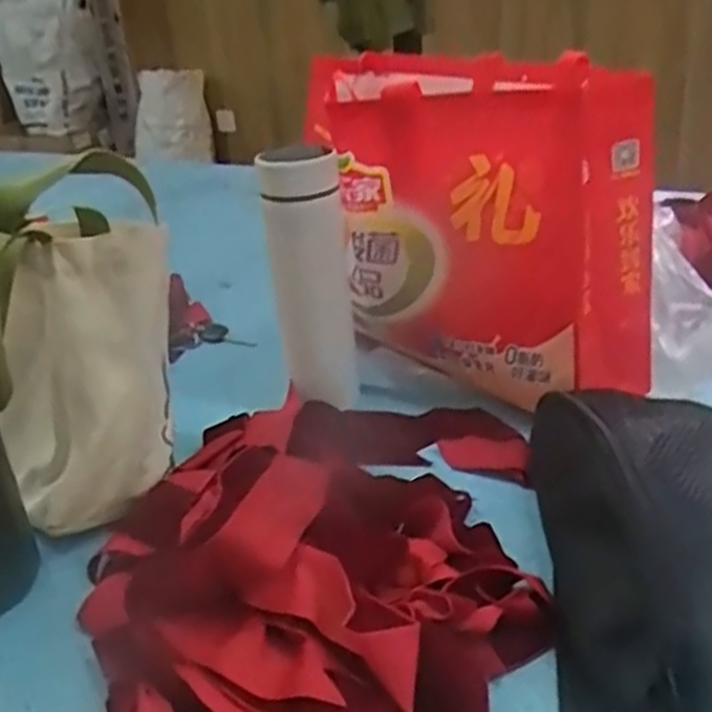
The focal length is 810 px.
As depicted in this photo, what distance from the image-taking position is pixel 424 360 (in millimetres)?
689

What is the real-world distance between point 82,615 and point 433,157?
386mm

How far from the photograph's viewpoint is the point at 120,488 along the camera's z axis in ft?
1.78

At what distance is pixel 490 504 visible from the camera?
562 mm

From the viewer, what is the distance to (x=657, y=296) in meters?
0.69

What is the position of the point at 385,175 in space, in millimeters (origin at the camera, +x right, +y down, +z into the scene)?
(22, -136, 613)

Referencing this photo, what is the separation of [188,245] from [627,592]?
2.850 ft

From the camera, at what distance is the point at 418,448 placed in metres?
0.64

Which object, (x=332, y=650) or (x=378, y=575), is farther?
(x=378, y=575)

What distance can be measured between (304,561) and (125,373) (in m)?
0.19

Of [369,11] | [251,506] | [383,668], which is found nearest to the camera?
[383,668]

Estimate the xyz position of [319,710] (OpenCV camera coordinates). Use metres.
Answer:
(-0.017, 0.161, 0.372)

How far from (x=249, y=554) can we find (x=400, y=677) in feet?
0.34

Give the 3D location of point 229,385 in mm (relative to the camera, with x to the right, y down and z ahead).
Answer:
(-129, 30, 825)

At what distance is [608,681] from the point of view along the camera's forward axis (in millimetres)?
388

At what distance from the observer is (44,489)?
0.57 metres

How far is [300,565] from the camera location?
43.1 centimetres

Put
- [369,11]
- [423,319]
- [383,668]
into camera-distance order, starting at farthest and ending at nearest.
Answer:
[369,11] → [423,319] → [383,668]

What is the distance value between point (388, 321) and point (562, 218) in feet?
0.61

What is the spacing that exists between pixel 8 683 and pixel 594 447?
36.2 cm

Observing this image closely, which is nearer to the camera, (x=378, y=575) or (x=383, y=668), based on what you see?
(x=383, y=668)

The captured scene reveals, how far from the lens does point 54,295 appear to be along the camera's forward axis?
1.872 feet

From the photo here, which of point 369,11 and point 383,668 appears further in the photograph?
point 369,11
